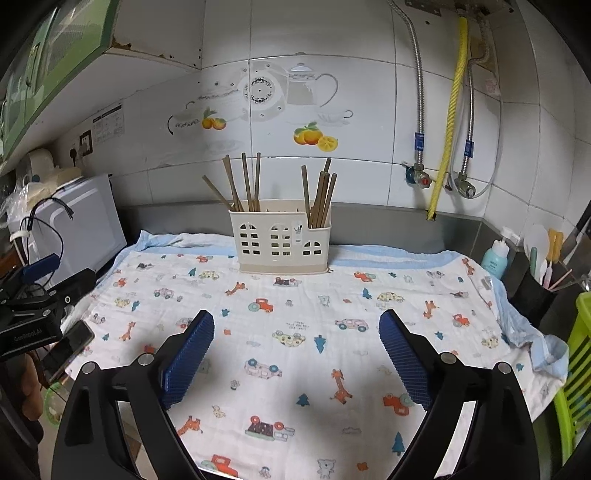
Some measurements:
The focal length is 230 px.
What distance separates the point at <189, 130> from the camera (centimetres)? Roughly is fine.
About 47 centimetres.
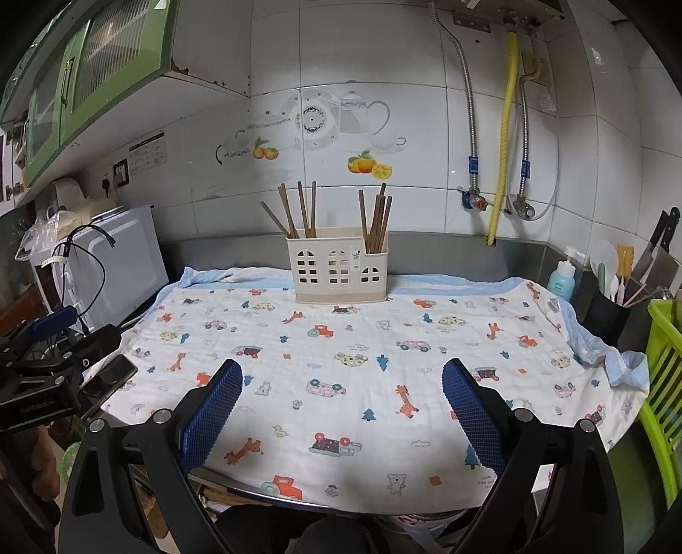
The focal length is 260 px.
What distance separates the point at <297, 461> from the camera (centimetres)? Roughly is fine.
About 25 centimetres.
